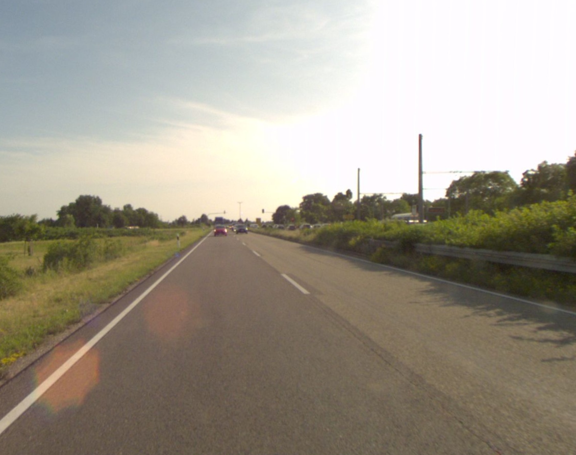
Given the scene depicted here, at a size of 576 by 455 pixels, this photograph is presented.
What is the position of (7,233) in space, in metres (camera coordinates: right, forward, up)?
(-38.96, 58.93, -0.91)

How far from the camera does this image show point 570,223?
35.3ft

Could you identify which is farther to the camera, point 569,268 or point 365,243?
point 365,243

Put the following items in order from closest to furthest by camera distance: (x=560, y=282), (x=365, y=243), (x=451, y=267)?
(x=560, y=282) < (x=451, y=267) < (x=365, y=243)

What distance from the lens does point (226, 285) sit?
12.4 metres

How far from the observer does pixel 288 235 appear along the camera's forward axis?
1677 inches

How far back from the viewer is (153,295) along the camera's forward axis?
1074 centimetres

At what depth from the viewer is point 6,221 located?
59179 millimetres

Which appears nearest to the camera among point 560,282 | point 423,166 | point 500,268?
point 560,282

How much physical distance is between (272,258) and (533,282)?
1200 cm

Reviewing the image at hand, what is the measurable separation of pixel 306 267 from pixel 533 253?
7854 millimetres

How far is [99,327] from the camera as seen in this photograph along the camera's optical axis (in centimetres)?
749

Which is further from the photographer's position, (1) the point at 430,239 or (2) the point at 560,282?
(1) the point at 430,239

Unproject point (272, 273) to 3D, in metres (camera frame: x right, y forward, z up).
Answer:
(-0.64, 15.01, -1.50)

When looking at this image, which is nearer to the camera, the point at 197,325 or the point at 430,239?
the point at 197,325

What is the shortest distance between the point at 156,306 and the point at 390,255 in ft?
33.7

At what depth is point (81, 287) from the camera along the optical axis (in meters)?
12.6

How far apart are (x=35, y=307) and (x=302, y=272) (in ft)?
27.6

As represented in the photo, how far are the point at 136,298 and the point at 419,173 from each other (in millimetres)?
46434

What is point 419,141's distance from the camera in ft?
174

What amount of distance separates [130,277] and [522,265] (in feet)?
35.2

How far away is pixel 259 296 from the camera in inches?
421

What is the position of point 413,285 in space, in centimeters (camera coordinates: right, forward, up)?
(298, 1220, -146)
